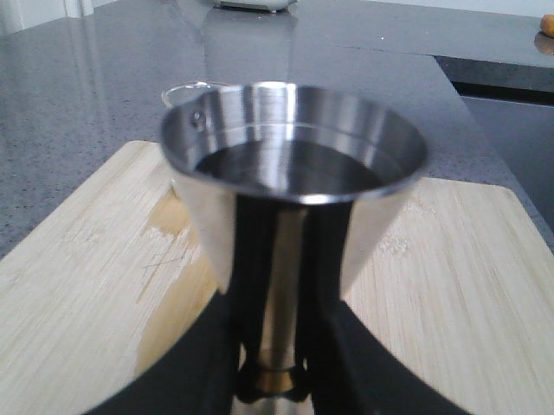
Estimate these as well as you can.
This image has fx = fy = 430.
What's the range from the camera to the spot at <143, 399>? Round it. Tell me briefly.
Looking through the camera, the spot at <143, 399> is about 6 centimetres away.

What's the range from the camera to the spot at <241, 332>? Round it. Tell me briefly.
Looking through the camera, the spot at <241, 332> is about 9 centimetres away.

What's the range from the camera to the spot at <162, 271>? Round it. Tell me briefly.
Looking through the camera, the spot at <162, 271> is about 20 centimetres away.

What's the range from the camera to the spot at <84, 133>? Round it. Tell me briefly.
Looking through the camera, the spot at <84, 133> is about 35 centimetres away.

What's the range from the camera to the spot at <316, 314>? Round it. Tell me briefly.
Looking through the camera, the spot at <316, 314> is about 8 centimetres away.

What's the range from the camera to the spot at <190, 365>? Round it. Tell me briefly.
Looking through the camera, the spot at <190, 365> is about 8 centimetres away.

